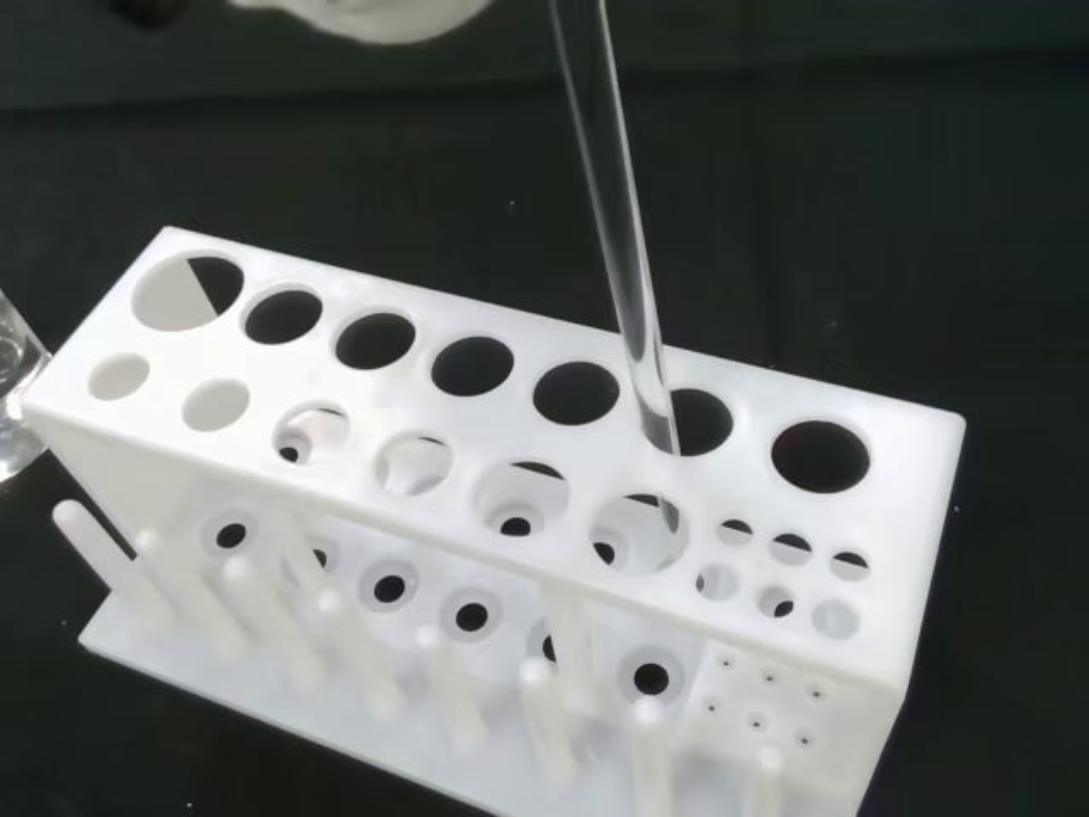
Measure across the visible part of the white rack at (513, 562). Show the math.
True size ~ 13.3 cm
Edge pixels: (410, 778), (522, 311)
Apparent size = sqrt((522 - 410)**2 + (778 - 311)**2) = 480 px
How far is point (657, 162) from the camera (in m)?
0.436
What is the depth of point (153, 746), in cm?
30.4
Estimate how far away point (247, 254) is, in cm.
29.8
